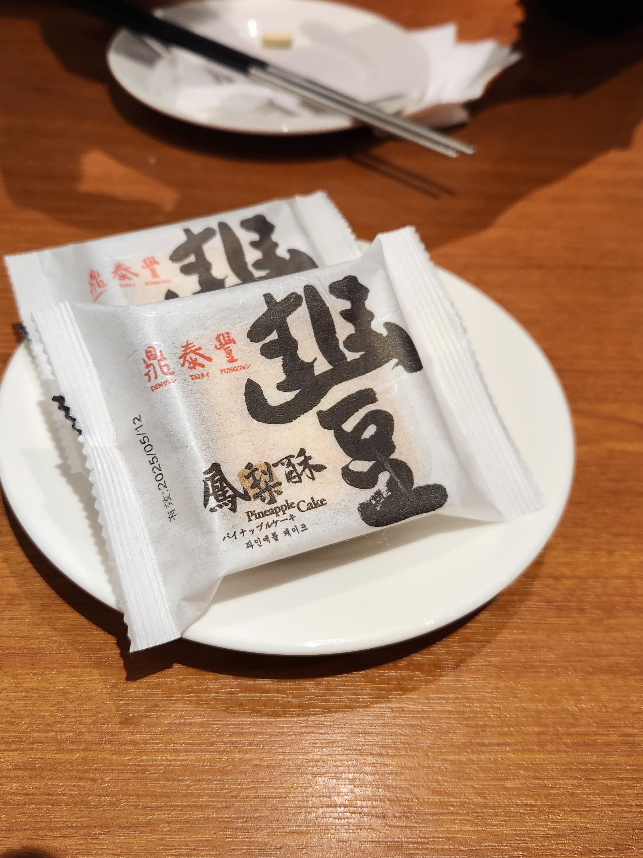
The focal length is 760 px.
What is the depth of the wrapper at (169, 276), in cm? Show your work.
Edges: (30, 354), (359, 251)
Physical size ≈ 10.2 cm
Apparent size = √((359 - 30)² + (354 - 251)²) = 345 px
Distance from the camera = focal length × physical size / apparent size = 760 × 10.2 / 345 = 22.5 cm
